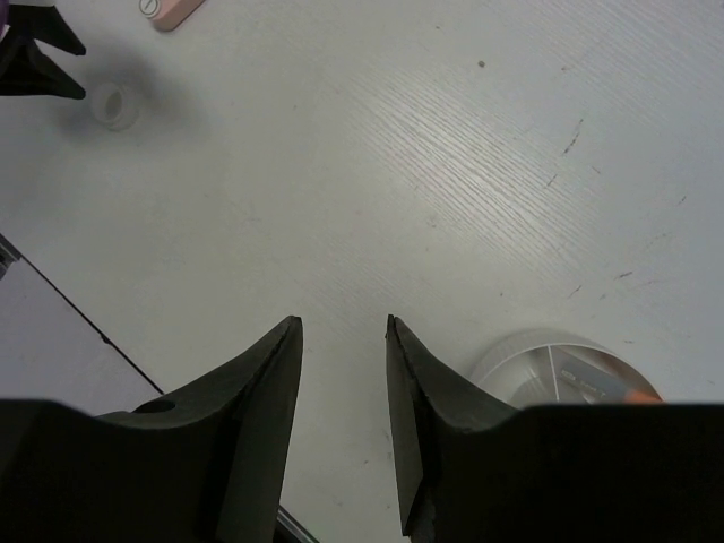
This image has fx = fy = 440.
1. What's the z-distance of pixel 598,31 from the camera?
About 390 mm
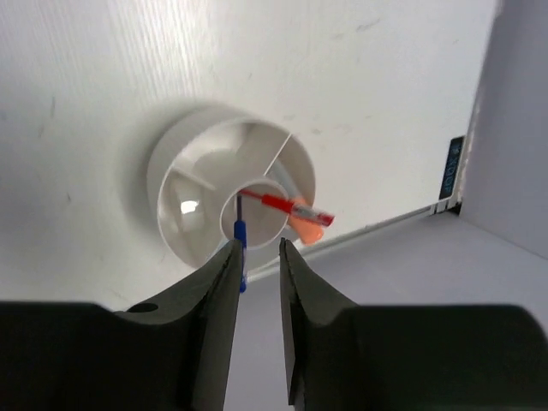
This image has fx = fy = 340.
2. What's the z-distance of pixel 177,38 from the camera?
About 301 mm
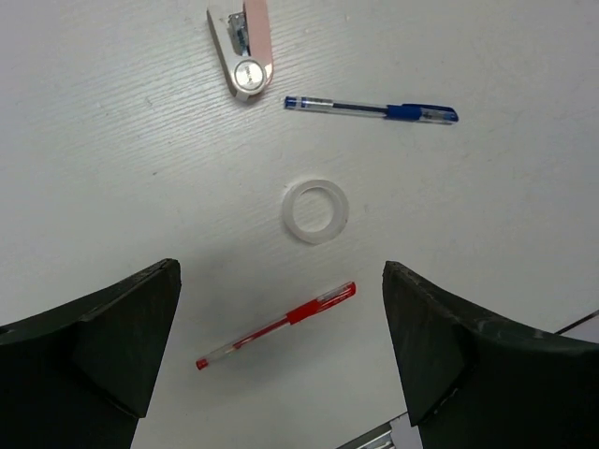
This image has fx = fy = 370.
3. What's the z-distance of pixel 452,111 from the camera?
About 311 mm
